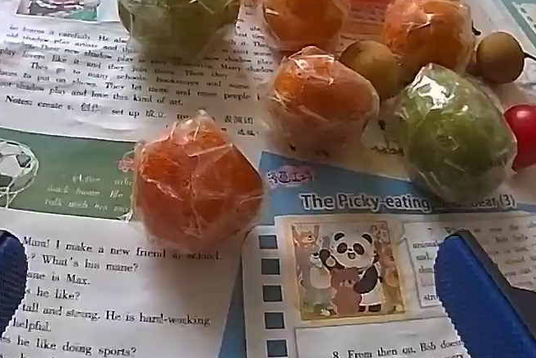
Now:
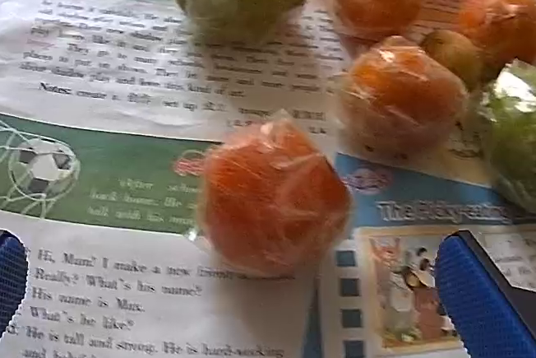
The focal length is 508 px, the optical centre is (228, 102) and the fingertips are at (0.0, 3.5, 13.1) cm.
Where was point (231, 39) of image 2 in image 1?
[171, 55]
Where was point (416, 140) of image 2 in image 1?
[330, 137]
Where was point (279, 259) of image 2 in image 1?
[196, 234]
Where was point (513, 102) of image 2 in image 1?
[424, 101]
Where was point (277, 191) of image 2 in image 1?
[191, 175]
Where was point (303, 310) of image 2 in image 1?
[228, 285]
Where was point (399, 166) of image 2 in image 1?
[321, 162]
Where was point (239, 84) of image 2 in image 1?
[178, 94]
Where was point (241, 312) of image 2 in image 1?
[173, 286]
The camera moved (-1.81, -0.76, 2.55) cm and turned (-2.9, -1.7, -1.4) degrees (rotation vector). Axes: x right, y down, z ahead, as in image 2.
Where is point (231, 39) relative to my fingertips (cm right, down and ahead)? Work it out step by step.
Match in image 1: (171, 55)
Lens distortion: small
Corrected for the turn = (171, 55) rotated by (2.9, 1.7, 1.4) degrees = (187, 28)
Shift in x = 187 - 231 = -44 px
Pixels from centre = 187 - 228 = -41 px
Depth = (focal length * move right - pixels from centre * move ahead) / shift = (508 * (-1.81) - (-41) * 2.55) / (-44) = (-919.48 - (-104.55)) / (-44) = -814.93 / (-44) = 18.5 cm
Right of the camera = (x - centre x) * depth / focal length = (231 - 228) * 18.5 / 508 = 0.1 cm
Down from the camera = (y - centre y) * depth / focal length = (39 - 102) * 18.5 / 508 = -2.3 cm
Offset = (right, down, depth) - fingertips = (0.1, -2.3, 18.5) - (0.0, 3.5, 13.1) = (0.1, -5.8, 5.4) cm
Between the fingers? no
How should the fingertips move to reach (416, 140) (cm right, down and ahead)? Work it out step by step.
Match in image 1: (330, 137)
Lens distortion: too large to triangulate
Estimated depth: about 15.0 cm
Right of the camera: about 5.8 cm
Down from the camera: about 1.2 cm
Offset = (right, down, depth) - fingertips = (5.8, 1.2, 15.0) - (0.0, 3.5, 13.1) = (5.8, -2.3, 1.9) cm
Between the fingers? no
